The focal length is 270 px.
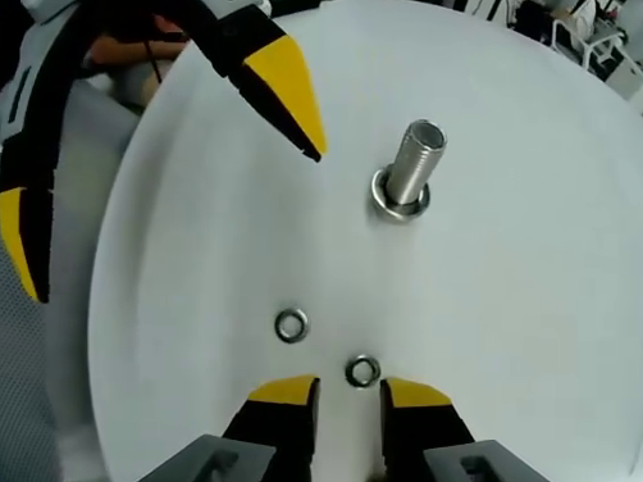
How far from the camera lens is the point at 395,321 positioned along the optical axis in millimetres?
142

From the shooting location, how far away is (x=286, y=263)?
0.510 ft

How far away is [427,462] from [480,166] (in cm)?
19.8

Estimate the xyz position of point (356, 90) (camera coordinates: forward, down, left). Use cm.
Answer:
(20.5, -12.9, -2.8)

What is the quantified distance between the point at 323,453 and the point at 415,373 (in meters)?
0.07

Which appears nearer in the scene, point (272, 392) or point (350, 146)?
point (272, 392)

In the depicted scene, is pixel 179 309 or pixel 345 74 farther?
pixel 345 74

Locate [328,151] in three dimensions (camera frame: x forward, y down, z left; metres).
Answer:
(0.182, -0.062, -0.004)

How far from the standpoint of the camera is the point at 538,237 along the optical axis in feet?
0.51

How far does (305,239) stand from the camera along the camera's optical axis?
16.0 centimetres

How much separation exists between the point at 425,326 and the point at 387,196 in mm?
77

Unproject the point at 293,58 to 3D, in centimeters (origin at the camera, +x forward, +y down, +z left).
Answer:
(8.4, -6.8, 1.1)

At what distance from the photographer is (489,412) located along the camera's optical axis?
4.67 inches

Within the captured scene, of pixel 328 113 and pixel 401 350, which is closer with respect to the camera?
pixel 401 350

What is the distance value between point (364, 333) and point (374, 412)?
46mm

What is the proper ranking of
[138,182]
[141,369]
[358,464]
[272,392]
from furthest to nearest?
1. [138,182]
2. [141,369]
3. [358,464]
4. [272,392]

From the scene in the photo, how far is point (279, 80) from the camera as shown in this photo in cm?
8.4

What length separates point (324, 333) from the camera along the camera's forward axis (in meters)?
0.14

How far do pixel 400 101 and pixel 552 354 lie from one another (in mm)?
230

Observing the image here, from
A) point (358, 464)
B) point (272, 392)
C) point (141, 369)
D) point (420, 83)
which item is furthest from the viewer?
point (420, 83)

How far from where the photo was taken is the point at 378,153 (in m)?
0.18

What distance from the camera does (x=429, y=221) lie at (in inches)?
6.38

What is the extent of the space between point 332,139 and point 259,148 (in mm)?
53
